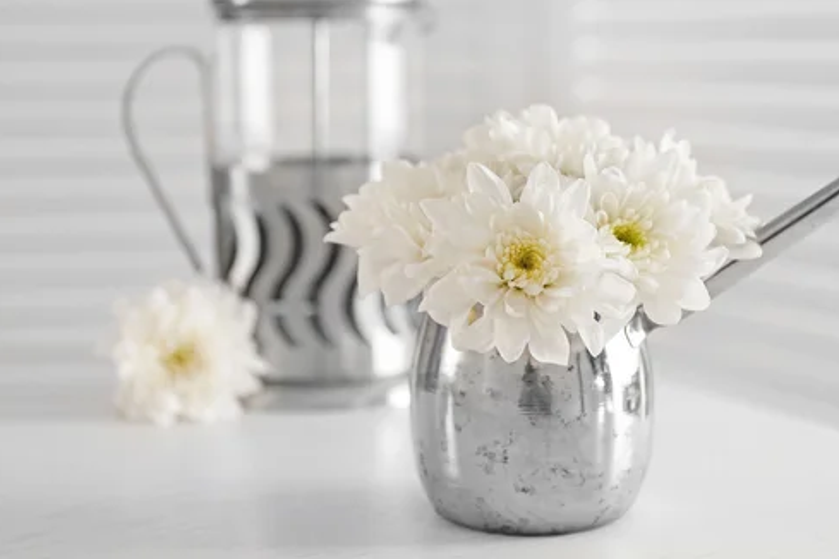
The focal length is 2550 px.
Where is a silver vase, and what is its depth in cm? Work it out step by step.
Pixel: (531, 436)
Opposite edges: (412, 426), (651, 444)
Span in pixels = √((651 - 412)² + (444 - 426)²) = 240 px
Actual span ≈ 8.2 cm
Distance from the camera = focal length × actual span / span in pixels = 2550 × 8.2 / 240 = 87.1 cm
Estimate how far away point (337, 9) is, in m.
1.072
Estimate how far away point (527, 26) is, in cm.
139.3
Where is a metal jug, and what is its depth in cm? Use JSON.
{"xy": [302, 151], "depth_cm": 110.0}
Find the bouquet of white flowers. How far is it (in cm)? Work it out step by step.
Pixel: (544, 234)
Opposite edges: (328, 240), (757, 223)
Span in pixels = √((757 - 328)² + (240 - 223)²) = 429 px
Actual span ≈ 14.3 cm
Distance from the camera = focal length × actual span / span in pixels = 2550 × 14.3 / 429 = 85.0 cm
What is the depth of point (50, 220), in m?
1.406
